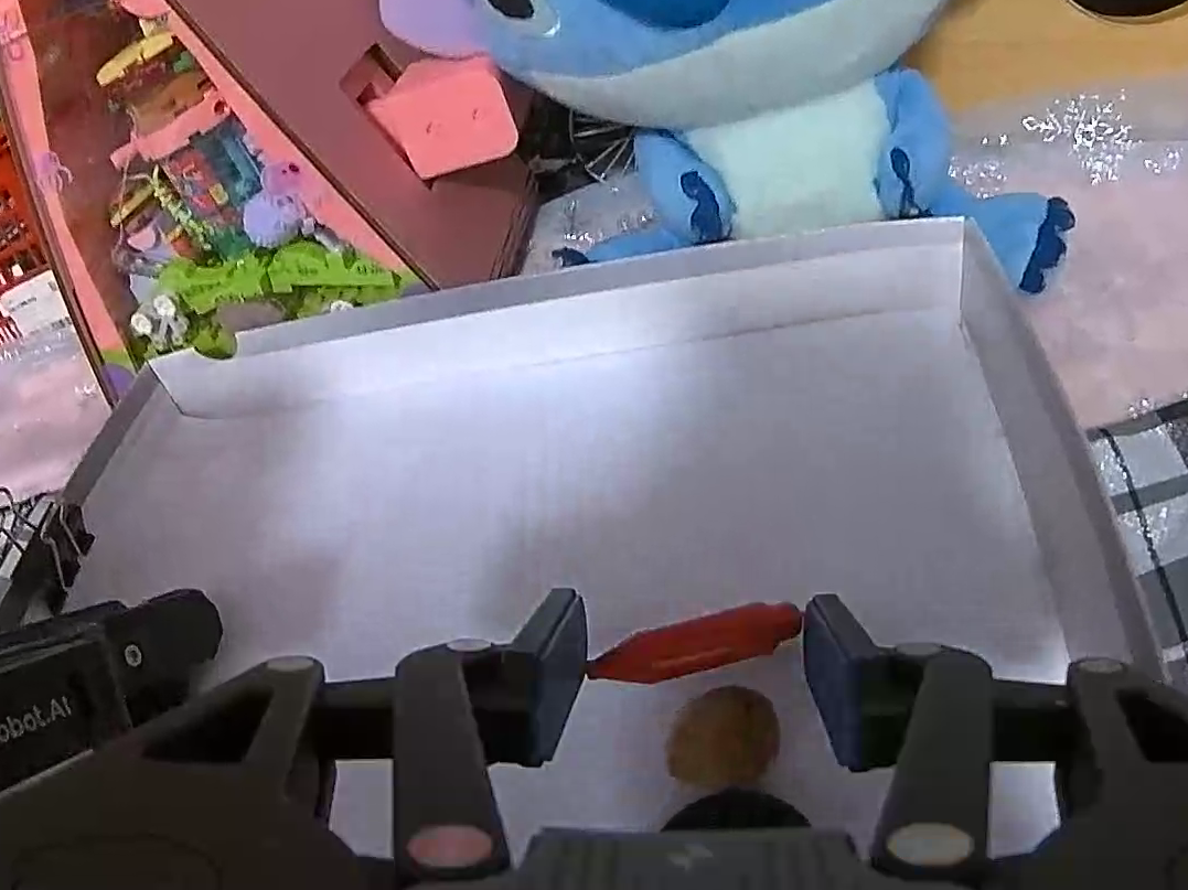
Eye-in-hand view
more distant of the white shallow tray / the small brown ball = white shallow tray
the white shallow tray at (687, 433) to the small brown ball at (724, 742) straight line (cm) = 9.2
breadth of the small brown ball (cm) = 2.2
